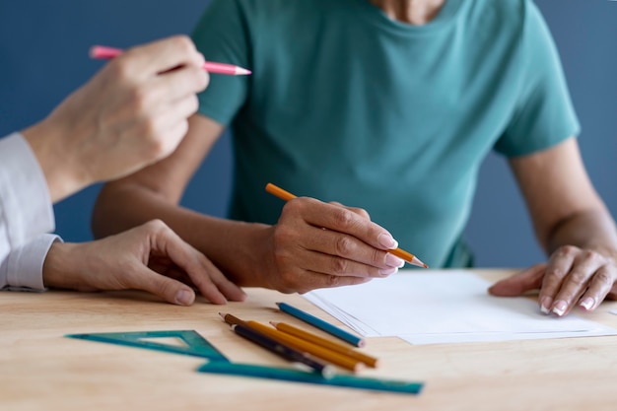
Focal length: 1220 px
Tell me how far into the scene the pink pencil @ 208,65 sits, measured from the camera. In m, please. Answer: 1.018m
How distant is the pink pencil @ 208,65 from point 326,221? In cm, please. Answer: 21.1cm
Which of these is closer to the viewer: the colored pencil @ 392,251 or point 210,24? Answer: the colored pencil @ 392,251
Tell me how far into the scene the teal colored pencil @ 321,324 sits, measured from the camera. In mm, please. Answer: 1090mm
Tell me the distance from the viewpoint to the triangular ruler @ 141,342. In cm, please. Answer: 102.3cm
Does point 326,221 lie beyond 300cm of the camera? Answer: no
